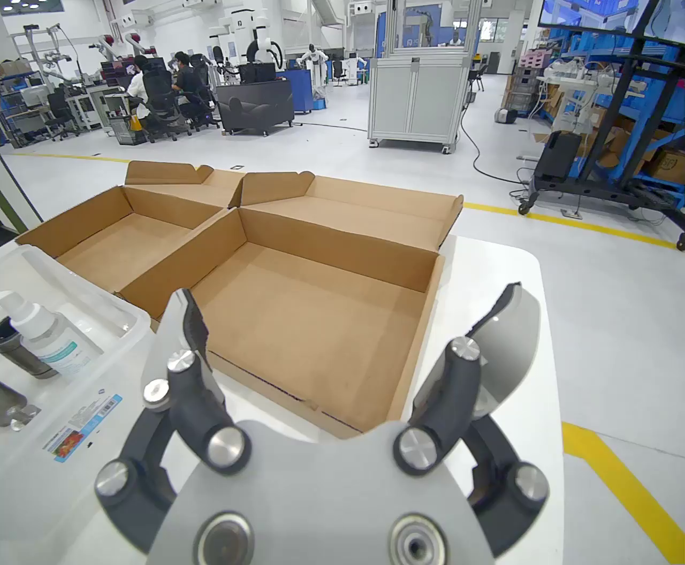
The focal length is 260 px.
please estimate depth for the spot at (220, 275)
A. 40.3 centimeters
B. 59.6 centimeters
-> A
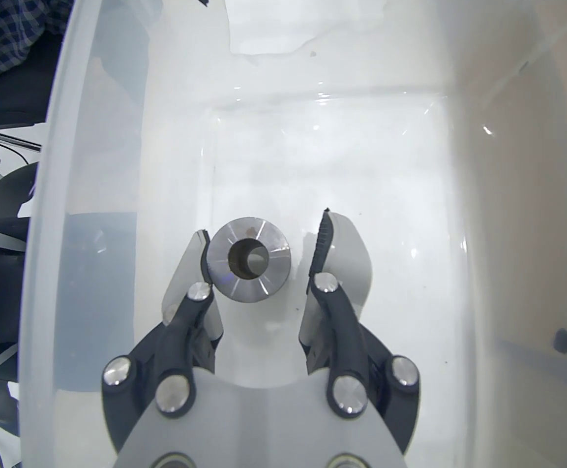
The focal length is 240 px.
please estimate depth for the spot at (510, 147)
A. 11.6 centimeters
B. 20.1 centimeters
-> A
